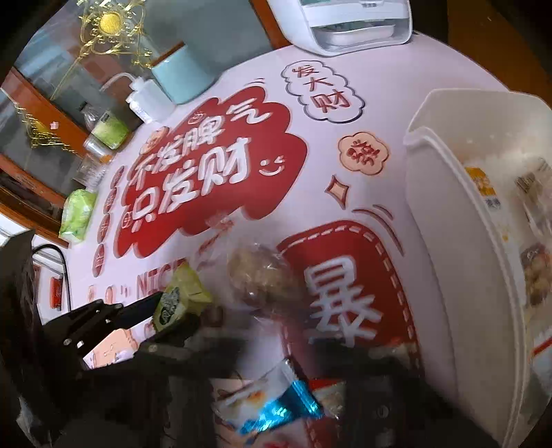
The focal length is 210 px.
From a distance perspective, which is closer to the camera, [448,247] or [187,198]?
[448,247]

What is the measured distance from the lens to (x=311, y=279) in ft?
0.504

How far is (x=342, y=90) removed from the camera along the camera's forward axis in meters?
0.220

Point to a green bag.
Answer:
(78, 214)

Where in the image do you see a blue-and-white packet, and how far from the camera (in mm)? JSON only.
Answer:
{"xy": [272, 403], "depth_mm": 111}

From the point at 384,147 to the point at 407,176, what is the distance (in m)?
0.065

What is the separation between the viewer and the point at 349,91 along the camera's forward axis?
0.215 meters

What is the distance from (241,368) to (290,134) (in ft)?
0.772

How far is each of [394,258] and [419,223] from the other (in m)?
0.033

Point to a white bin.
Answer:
[459, 220]

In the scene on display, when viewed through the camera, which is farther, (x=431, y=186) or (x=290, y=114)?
(x=290, y=114)

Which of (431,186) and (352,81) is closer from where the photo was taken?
(431,186)

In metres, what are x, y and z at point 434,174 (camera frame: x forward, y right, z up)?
(0.081, 0.080, 0.032)

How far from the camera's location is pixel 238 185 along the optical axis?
21.2cm

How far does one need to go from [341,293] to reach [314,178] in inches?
4.05

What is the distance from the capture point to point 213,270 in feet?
0.609

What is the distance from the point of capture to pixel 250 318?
0.158m

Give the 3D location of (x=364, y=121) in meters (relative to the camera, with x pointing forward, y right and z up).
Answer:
(0.189, 0.095, 0.126)

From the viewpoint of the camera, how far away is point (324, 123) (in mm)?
205

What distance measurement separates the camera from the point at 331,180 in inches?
6.98
